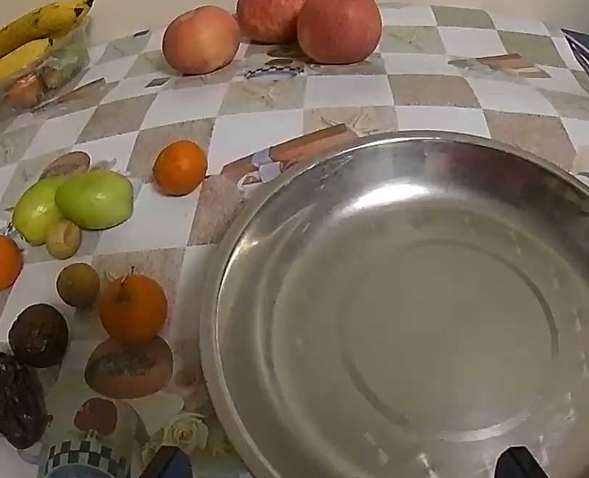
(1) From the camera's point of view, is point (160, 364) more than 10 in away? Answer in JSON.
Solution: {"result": false}
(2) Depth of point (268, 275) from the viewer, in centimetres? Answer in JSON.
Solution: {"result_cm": 22.6}
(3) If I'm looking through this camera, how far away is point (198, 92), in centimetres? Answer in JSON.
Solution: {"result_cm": 37.1}
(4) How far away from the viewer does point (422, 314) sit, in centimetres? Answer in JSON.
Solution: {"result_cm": 21.6}
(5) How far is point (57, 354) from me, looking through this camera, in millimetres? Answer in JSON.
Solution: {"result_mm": 210}
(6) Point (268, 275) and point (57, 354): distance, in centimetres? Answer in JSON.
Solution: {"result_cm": 12.3}
